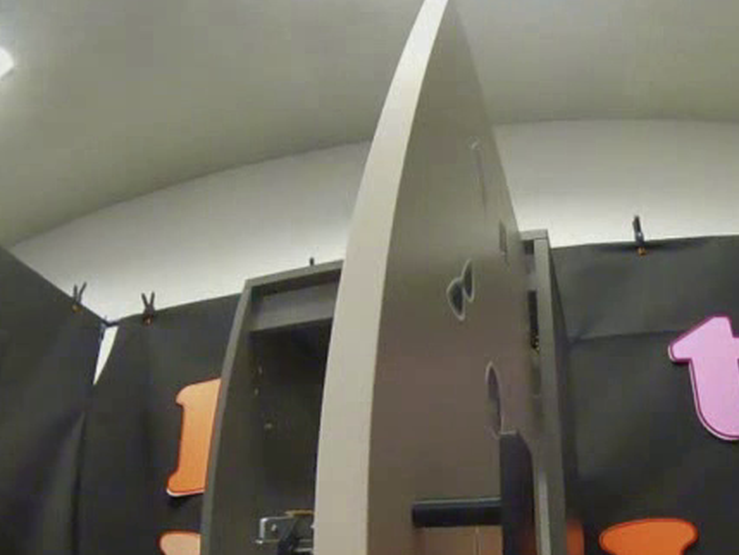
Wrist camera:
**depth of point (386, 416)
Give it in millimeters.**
Roughly 140 millimeters from the viewpoint.

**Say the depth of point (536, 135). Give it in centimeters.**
Roughly 225.9 centimeters from the viewpoint.

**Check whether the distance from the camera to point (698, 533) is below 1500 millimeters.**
Yes.

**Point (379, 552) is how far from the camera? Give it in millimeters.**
The camera is 115 millimeters from point (379, 552).

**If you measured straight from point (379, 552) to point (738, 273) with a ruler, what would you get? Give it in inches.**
approx 41.7 inches

